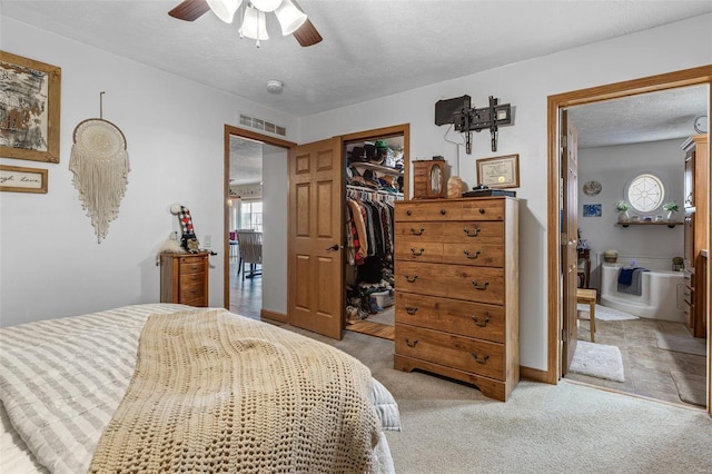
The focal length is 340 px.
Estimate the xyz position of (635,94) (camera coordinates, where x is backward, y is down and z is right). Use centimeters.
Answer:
(-232, -98, 192)

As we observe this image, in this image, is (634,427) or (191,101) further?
(191,101)

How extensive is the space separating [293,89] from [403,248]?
72.8 inches

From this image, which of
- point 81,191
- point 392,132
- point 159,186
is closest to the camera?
point 81,191

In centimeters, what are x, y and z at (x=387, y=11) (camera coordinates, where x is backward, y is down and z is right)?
(-202, -135, 19)

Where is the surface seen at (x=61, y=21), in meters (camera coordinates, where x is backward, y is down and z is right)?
(-2.16, -1.38, -1.88)

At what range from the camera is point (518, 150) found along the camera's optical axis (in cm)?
269

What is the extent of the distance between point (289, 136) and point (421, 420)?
3.21 meters

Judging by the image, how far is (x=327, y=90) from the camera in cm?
324

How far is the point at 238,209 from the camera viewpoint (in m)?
10.7

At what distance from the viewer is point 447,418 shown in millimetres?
2080

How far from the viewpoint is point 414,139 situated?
3189 millimetres

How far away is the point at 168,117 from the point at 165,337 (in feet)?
7.40

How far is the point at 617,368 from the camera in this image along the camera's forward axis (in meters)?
2.80

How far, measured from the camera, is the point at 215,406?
31.5 inches

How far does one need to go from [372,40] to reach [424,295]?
1.88 m

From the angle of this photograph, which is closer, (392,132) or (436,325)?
(436,325)

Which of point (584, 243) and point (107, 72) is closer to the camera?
point (107, 72)

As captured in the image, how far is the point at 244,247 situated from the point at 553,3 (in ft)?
22.6

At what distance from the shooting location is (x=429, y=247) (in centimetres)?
259

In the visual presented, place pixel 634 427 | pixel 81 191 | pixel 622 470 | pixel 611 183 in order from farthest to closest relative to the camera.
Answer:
pixel 611 183 → pixel 81 191 → pixel 634 427 → pixel 622 470

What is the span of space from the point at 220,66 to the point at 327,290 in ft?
7.53

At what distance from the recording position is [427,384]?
2.52m
